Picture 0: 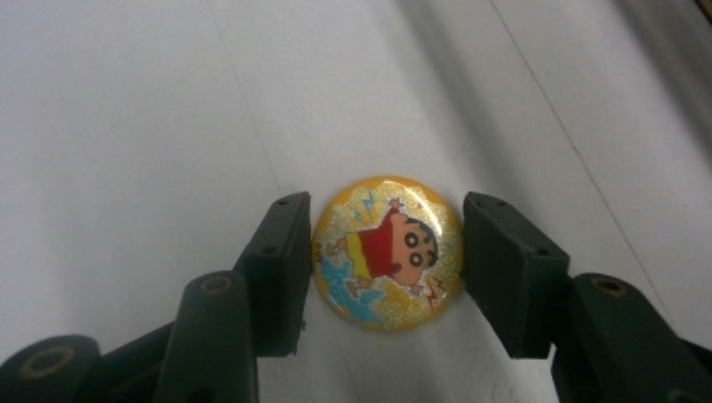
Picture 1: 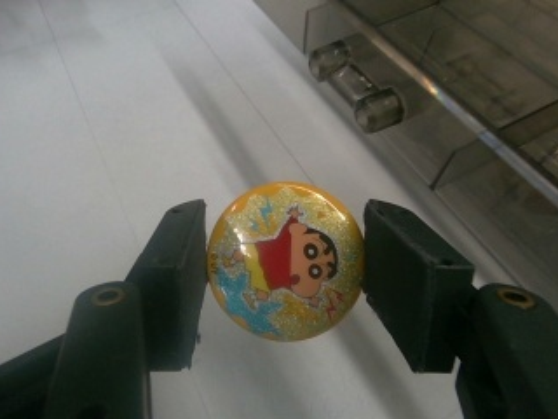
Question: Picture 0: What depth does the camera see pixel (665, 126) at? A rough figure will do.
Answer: approx. 12 centimetres

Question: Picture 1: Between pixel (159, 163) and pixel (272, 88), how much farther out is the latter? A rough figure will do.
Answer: approx. 3 centimetres

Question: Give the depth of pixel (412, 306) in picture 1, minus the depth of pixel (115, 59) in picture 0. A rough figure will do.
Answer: -5 centimetres

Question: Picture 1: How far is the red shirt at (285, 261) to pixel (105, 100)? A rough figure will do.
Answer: approx. 19 centimetres

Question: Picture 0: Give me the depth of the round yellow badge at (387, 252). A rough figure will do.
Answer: approx. 9 centimetres

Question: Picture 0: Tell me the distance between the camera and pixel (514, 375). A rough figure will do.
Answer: approx. 10 centimetres

